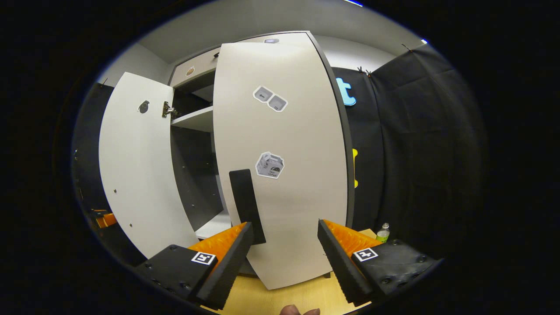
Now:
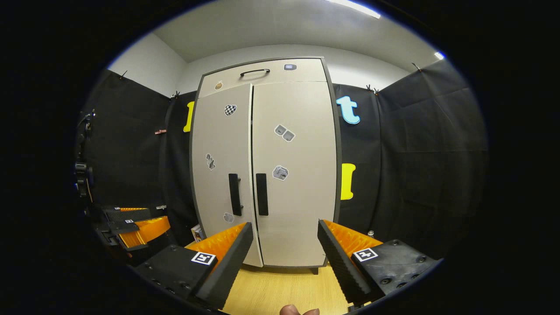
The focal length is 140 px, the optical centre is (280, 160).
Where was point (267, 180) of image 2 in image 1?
[252, 178]
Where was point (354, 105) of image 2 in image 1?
[348, 86]
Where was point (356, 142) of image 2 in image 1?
[355, 124]
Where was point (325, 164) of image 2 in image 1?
[331, 148]
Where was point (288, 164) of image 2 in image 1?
[284, 150]
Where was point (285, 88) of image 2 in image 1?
[266, 60]
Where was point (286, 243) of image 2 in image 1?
[292, 253]
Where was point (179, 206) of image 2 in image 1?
hidden
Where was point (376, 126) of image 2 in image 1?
[374, 107]
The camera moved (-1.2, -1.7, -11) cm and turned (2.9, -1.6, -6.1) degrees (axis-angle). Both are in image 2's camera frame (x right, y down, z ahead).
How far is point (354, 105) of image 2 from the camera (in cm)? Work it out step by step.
In image 1: (348, 86)
Lens distortion: too large to triangulate
Depth ≈ 101.4 cm
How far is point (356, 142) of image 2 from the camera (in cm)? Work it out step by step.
In image 1: (355, 124)
Lens distortion: too large to triangulate
Depth ≈ 101.5 cm
